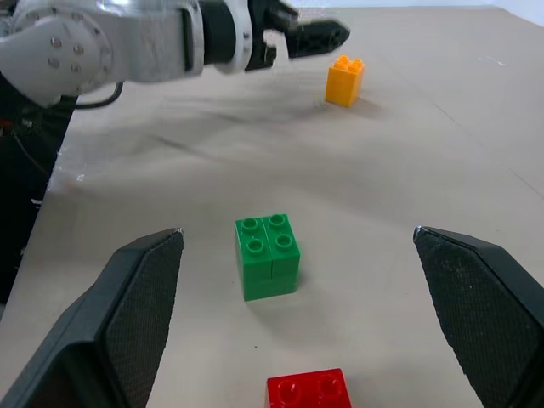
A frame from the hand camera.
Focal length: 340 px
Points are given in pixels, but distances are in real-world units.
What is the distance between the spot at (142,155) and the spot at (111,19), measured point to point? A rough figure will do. 0.11 metres.
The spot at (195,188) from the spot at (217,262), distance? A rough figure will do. 0.08 metres.
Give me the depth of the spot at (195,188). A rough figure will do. 0.27 metres.
